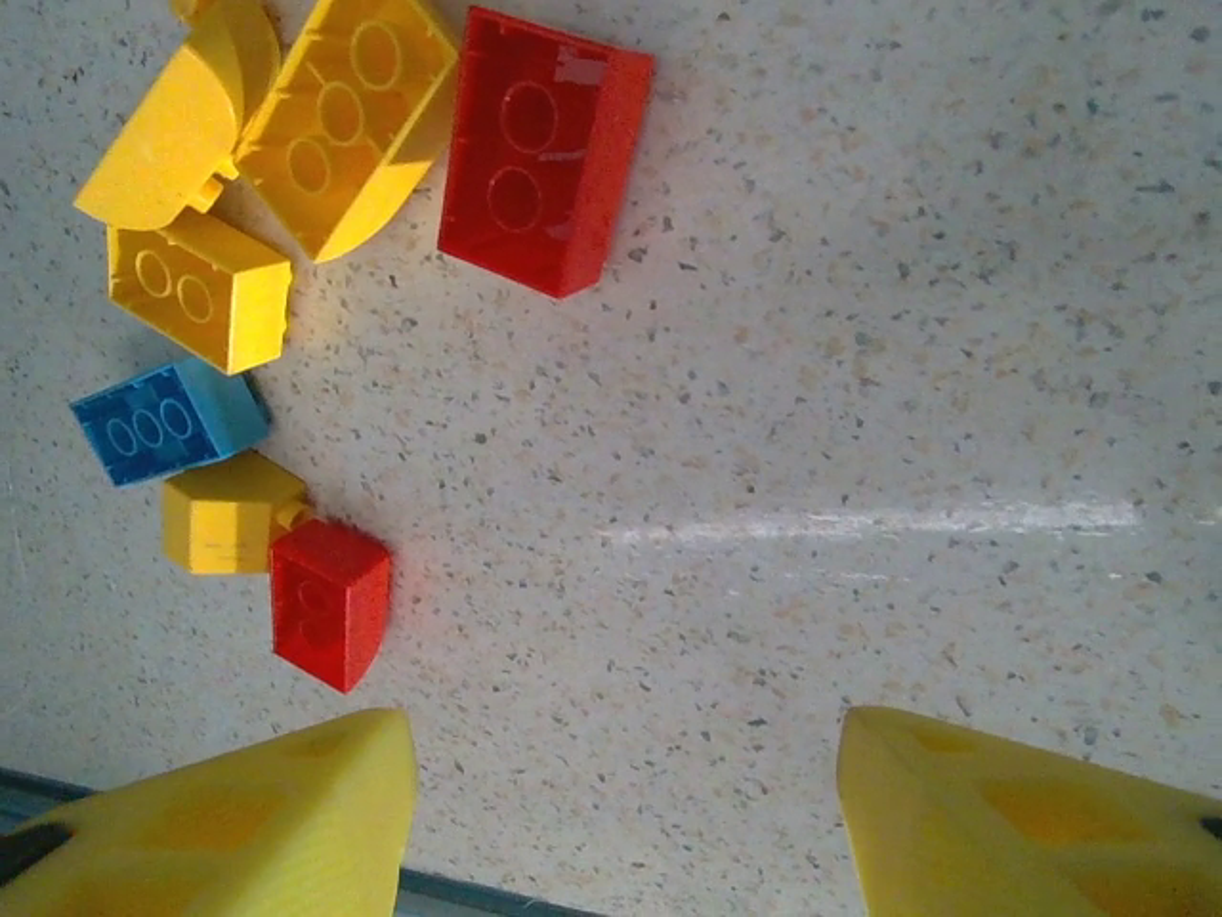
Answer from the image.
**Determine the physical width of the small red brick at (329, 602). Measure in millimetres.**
38

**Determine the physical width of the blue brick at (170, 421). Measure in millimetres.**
32

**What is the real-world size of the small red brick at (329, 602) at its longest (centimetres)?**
5.5

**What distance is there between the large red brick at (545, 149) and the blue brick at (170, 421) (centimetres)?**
15.7

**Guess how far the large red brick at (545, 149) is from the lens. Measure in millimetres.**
146

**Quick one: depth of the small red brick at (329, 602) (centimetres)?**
23.1

